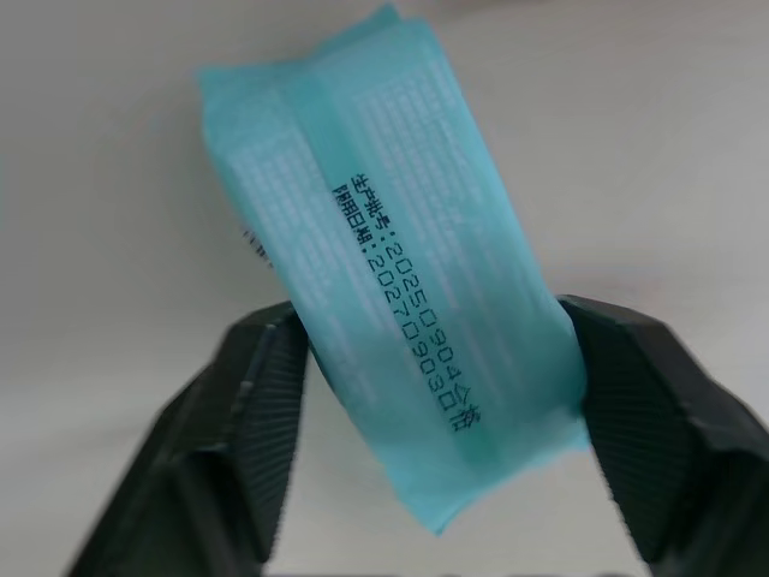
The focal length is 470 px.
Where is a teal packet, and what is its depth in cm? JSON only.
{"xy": [349, 150], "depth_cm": 7.9}
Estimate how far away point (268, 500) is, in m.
0.070
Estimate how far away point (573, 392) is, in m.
0.084
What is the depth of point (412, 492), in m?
0.086
